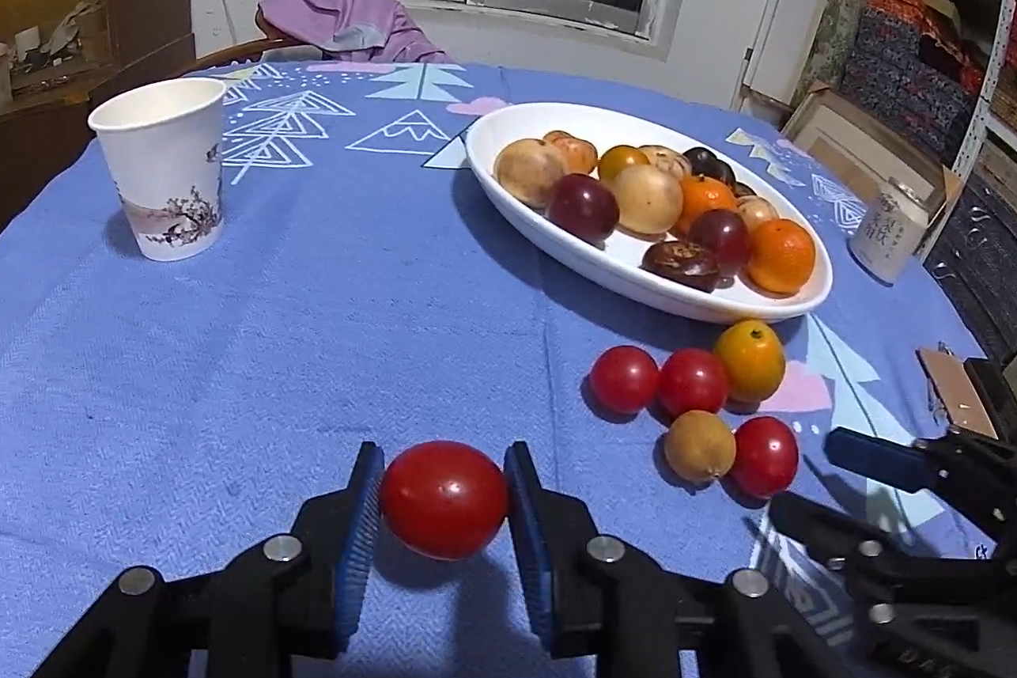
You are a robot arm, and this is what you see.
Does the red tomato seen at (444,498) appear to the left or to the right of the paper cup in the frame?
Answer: right
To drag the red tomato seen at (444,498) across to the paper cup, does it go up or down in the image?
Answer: up
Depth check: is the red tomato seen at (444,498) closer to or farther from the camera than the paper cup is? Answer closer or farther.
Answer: closer
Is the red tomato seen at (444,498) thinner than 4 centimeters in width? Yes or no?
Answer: yes
